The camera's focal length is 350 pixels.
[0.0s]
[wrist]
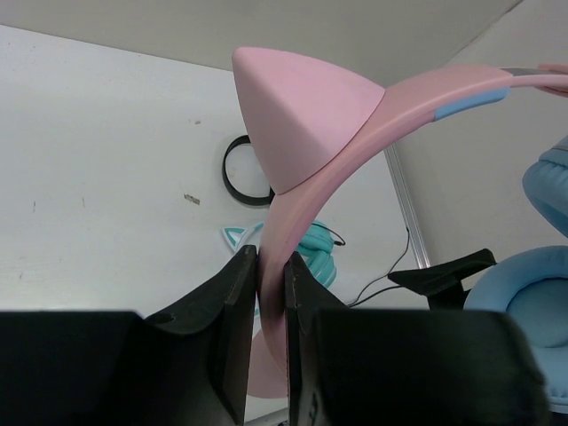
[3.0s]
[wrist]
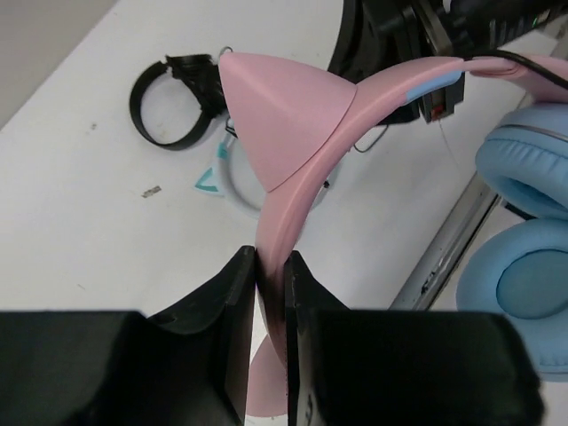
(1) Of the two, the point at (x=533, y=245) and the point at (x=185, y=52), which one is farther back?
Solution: The point at (x=185, y=52)
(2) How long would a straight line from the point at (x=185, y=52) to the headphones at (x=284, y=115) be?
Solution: 57.9 centimetres
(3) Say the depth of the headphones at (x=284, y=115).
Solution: 10.9 centimetres
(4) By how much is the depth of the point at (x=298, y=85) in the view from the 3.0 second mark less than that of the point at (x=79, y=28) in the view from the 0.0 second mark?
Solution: 49.3 centimetres
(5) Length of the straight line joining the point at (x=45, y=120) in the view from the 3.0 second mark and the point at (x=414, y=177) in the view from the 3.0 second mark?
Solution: 61.9 centimetres
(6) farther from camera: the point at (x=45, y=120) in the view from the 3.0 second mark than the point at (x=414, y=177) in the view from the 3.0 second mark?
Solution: Yep
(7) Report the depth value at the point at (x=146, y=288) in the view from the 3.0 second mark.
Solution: 50.4 centimetres
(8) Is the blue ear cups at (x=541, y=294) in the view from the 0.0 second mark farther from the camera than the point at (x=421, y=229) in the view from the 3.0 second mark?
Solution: Nope
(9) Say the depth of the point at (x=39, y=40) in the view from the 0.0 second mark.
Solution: 59.2 centimetres
